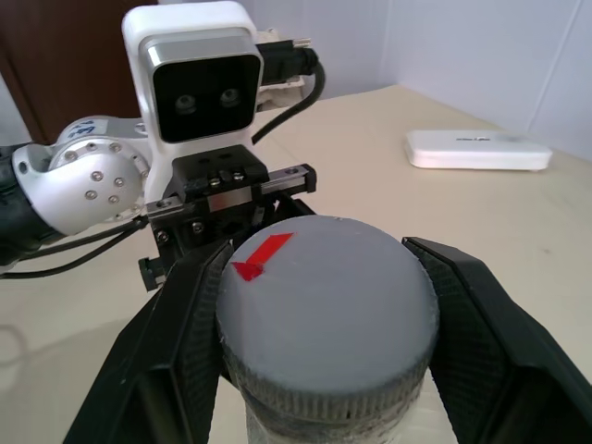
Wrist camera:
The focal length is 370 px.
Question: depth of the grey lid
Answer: approx. 2.8 in

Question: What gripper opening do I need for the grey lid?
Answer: approx. 1.8 in

